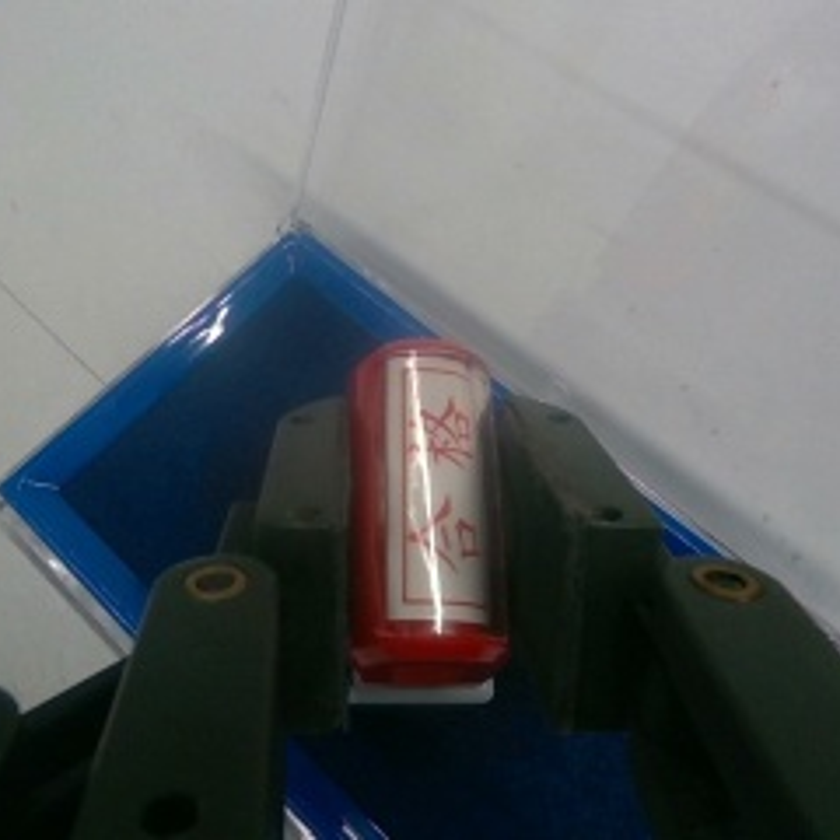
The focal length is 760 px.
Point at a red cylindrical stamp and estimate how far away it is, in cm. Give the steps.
Location: (425, 530)
Edges: (428, 341), (428, 684)
Span in pixels = 684 - 341 = 343 px
Real span ~ 4.2 cm
Depth = focal length * real span / span in pixels = 760 * 4.2 / 343 = 9.3 cm
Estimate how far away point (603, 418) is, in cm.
16.6
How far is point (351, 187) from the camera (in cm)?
19.2
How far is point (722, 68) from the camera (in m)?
0.205
